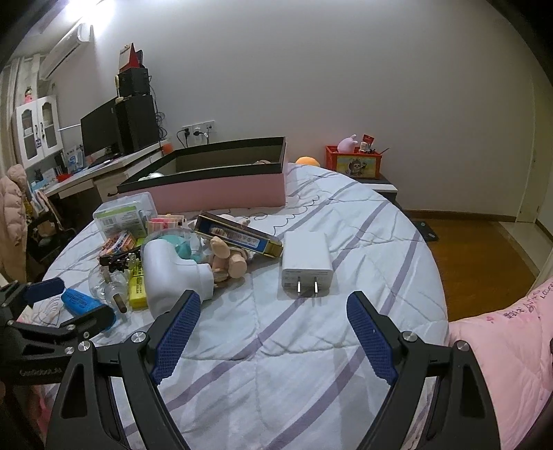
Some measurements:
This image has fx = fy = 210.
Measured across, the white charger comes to 3.7 centimetres.
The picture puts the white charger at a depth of 16.3 centimetres.
